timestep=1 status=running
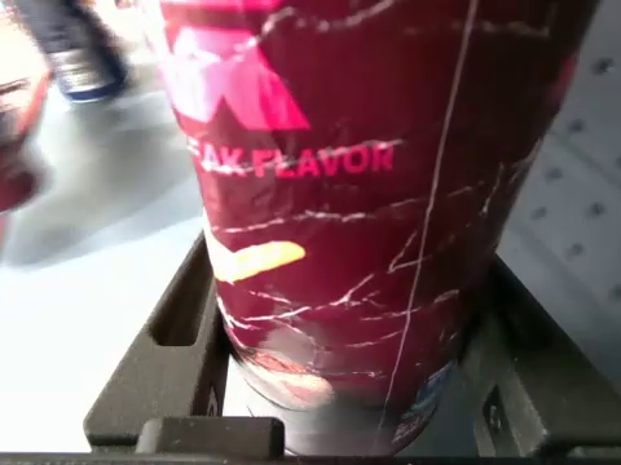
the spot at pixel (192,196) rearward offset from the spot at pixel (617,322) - 9.7 cm
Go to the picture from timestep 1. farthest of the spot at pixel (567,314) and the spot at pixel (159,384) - the spot at pixel (567,314)
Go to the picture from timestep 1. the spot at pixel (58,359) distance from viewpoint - 21.1 cm
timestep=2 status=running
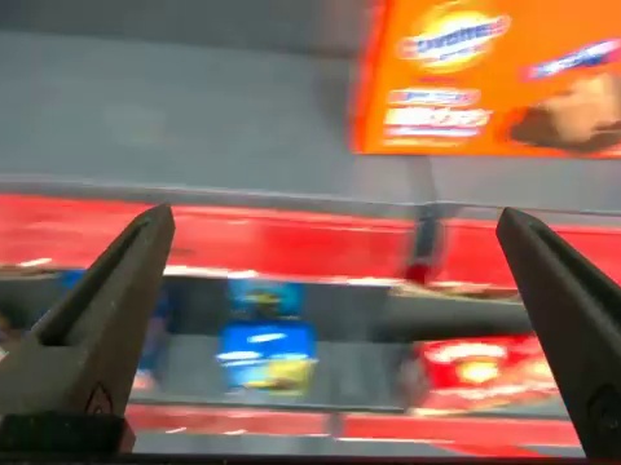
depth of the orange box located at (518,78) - 21.5 cm
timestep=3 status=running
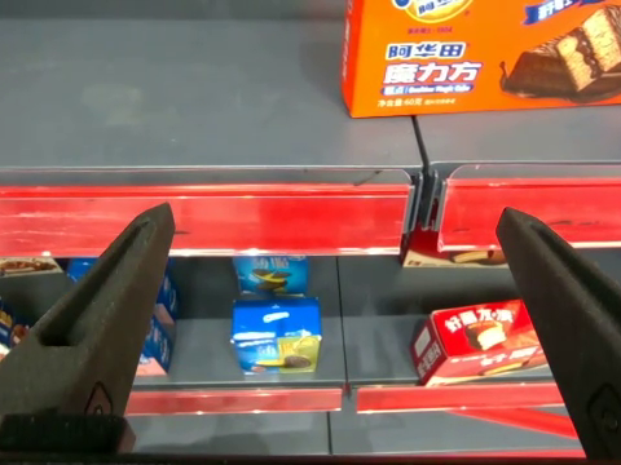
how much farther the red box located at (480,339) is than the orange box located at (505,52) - 27.5 cm
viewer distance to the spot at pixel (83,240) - 22.7 cm
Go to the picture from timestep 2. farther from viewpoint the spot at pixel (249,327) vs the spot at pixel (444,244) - the spot at pixel (249,327)
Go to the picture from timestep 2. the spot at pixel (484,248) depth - 23.4 cm
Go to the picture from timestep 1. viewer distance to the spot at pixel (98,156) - 32.5 cm
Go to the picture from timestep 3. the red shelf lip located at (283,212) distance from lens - 22.3 cm
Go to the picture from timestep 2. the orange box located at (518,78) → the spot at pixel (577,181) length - 7.8 cm
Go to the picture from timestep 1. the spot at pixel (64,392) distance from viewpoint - 20.0 cm
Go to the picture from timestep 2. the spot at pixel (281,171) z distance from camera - 23.7 cm
